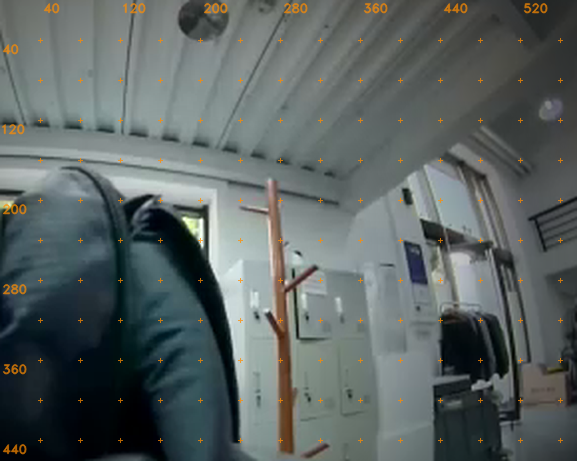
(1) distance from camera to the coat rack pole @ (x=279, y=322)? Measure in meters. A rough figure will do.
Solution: 0.6 m
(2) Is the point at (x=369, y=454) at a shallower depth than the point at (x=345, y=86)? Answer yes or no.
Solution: yes
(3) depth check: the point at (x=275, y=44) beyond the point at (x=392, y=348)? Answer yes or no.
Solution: no
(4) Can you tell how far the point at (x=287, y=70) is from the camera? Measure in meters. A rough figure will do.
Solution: 1.8 m
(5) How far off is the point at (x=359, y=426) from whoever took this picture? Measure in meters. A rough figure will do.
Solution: 1.6 m
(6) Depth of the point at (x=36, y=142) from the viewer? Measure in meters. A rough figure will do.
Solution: 1.6 m
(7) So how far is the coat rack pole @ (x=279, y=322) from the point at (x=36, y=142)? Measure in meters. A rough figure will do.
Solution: 2.1 m
